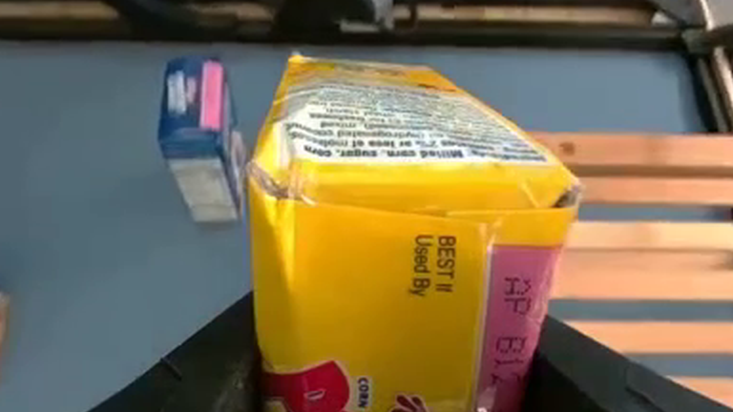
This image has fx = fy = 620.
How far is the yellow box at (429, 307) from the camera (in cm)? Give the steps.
True size ≈ 3.5 cm
Edge pixels: (254, 307), (546, 307)
Size in the image = 546 − 254 = 292 px
Depth = focal length × true size ÷ size in the image = 620 × 3.5 ÷ 292 = 7.4 cm
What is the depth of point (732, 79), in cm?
55.7
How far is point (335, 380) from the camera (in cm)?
7.5
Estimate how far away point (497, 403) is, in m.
0.08
